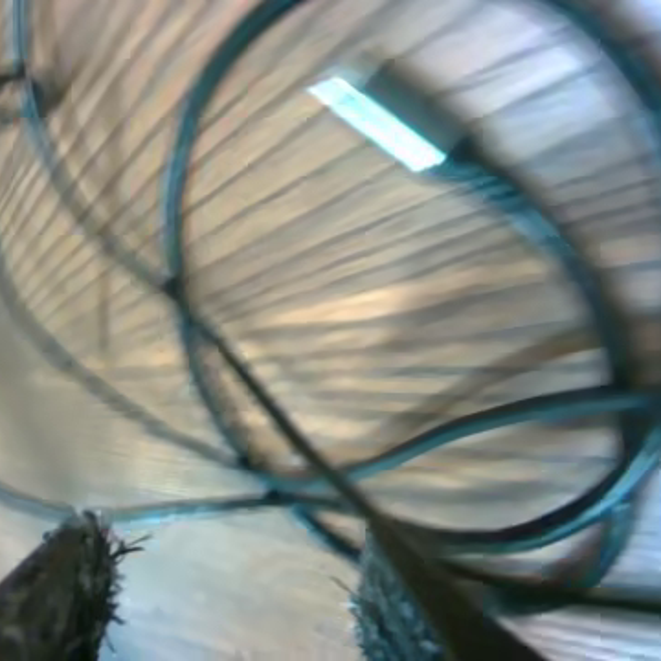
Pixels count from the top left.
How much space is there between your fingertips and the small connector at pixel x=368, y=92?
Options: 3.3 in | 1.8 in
3.3 in

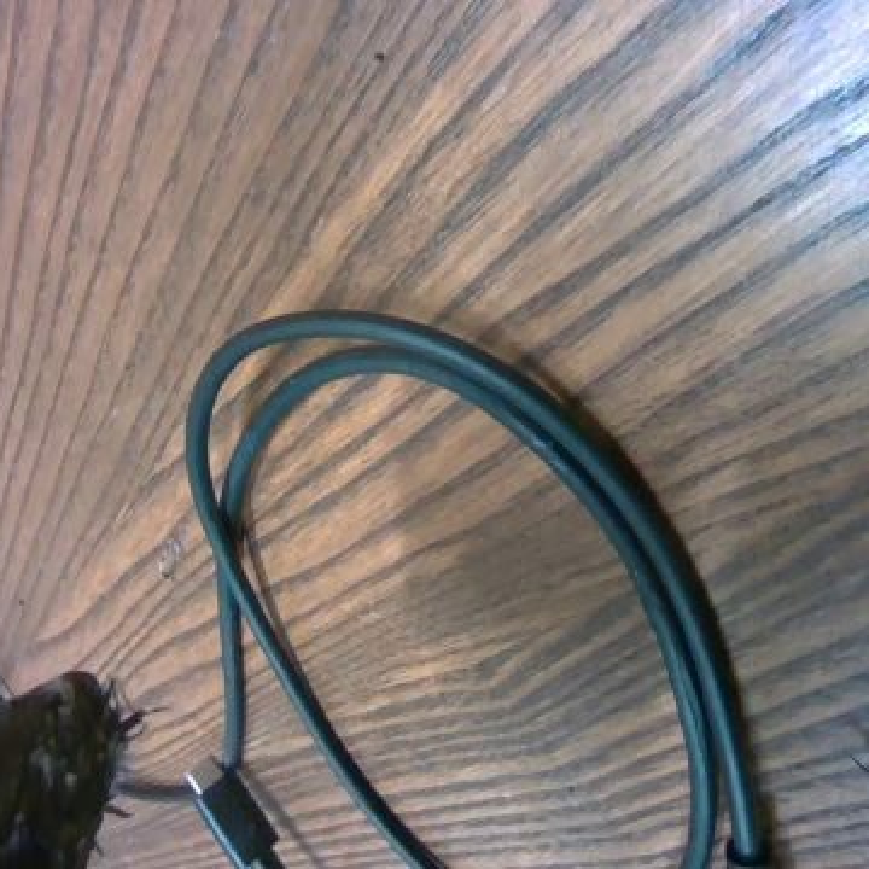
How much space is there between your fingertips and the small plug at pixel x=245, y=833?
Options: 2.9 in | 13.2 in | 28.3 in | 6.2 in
6.2 in

